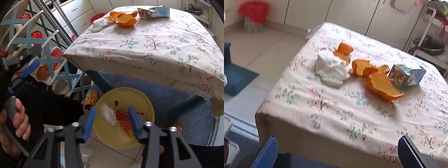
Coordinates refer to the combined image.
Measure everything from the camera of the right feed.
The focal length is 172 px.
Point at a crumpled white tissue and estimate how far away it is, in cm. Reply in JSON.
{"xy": [332, 70], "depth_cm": 32.9}
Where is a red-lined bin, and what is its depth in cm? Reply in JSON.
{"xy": [253, 15], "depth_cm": 119.5}
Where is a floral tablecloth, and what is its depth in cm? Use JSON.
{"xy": [366, 116], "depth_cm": 27.6}
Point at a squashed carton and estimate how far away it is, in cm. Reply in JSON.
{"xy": [406, 75], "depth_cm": 37.0}
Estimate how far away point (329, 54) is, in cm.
36.4
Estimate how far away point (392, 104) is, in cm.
33.1
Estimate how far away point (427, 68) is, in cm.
59.6
